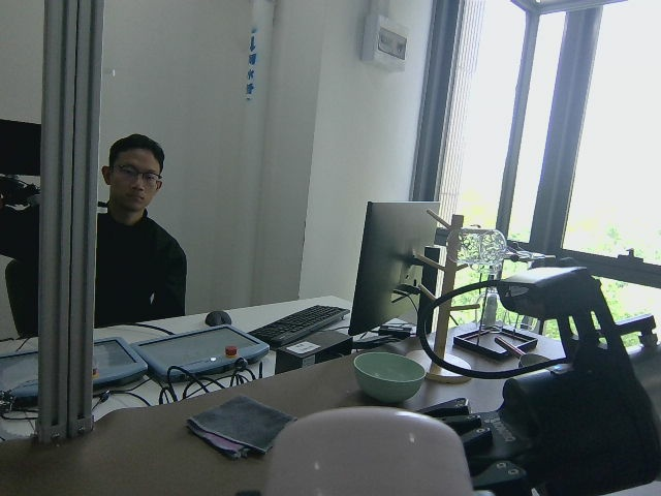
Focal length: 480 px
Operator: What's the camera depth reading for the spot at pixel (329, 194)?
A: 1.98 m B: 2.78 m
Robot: B
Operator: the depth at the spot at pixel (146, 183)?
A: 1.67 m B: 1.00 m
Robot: A
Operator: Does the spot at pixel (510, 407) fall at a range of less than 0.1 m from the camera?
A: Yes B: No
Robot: B
